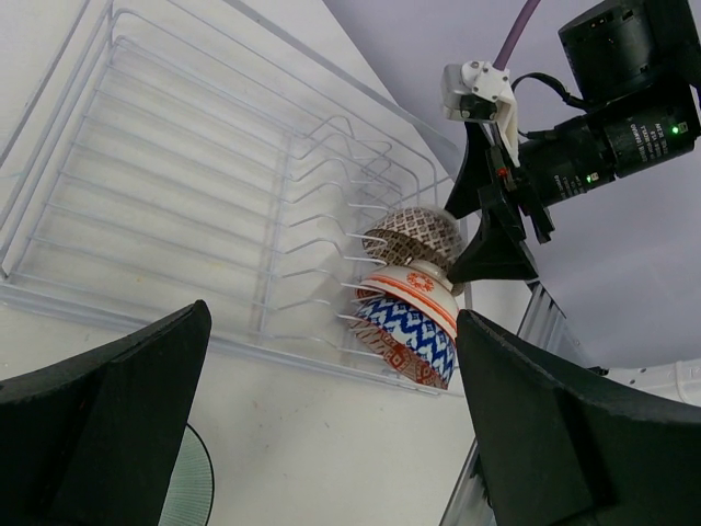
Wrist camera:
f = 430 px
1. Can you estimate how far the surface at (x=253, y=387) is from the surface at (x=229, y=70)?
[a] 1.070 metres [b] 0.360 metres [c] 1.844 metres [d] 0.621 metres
b
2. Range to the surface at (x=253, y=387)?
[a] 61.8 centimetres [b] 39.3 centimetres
b
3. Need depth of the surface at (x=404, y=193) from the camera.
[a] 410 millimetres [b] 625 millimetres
b
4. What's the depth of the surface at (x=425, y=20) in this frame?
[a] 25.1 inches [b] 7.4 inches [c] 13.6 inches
a
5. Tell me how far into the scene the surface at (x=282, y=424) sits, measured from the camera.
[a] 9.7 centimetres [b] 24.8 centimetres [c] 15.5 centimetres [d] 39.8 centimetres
d
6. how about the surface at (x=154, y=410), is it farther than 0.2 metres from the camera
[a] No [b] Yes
a
